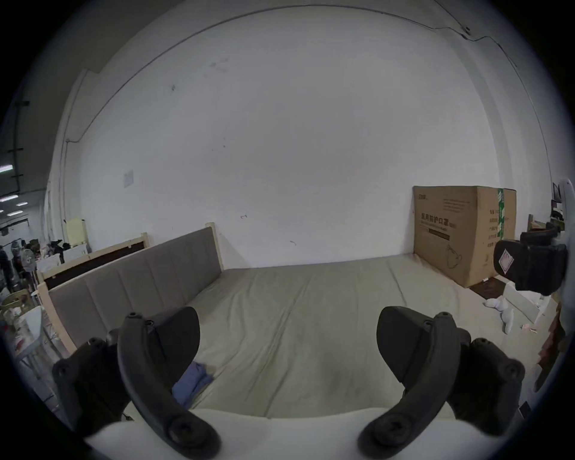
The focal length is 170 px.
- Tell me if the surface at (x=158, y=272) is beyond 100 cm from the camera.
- No.
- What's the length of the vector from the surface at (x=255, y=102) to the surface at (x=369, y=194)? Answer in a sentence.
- Going straight from the surface at (x=255, y=102) to the surface at (x=369, y=194) covers 104.6 cm.
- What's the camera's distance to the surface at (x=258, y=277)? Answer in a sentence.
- From the viewpoint of this photo, the surface at (x=258, y=277) is 106.8 cm away.
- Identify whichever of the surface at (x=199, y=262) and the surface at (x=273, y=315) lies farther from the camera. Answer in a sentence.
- Comparing the surface at (x=199, y=262) with the surface at (x=273, y=315), the object at greater depth is the surface at (x=199, y=262).
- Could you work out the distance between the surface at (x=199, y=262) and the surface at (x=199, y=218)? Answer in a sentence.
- The actual distance between the surface at (x=199, y=262) and the surface at (x=199, y=218) is close to 42.2 cm.
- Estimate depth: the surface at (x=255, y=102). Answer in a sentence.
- The distance between the lens and the surface at (x=255, y=102) is 99.8 cm.
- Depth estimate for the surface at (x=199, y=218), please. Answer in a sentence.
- The surface at (x=199, y=218) has a depth from the camera of 123.8 cm.
